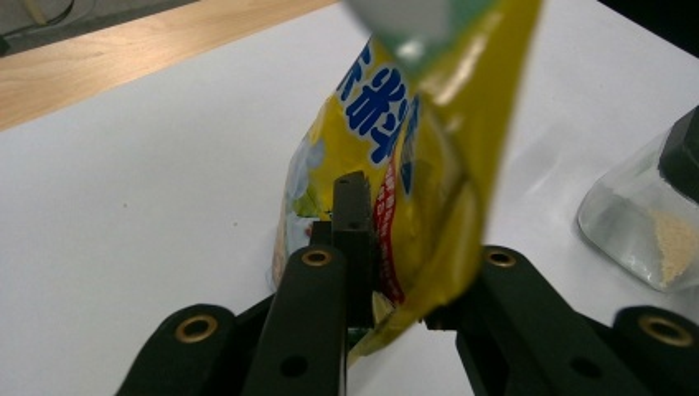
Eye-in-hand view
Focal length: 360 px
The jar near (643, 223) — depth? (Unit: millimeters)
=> 207 mm
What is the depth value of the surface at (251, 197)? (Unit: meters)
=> 0.210 m
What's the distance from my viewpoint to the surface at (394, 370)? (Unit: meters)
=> 0.175 m
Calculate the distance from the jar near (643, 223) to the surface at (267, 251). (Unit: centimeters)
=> 21.6 cm
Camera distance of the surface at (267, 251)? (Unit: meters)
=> 0.194 m
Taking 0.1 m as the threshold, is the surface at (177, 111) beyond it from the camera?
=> yes
